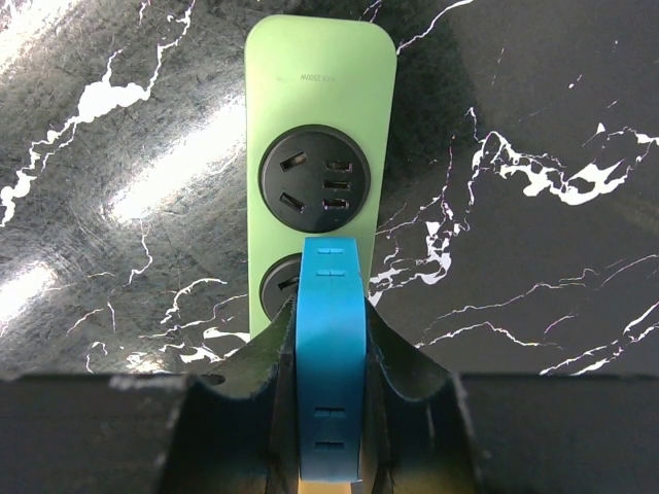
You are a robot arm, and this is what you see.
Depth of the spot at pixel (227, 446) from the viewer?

5.2 centimeters

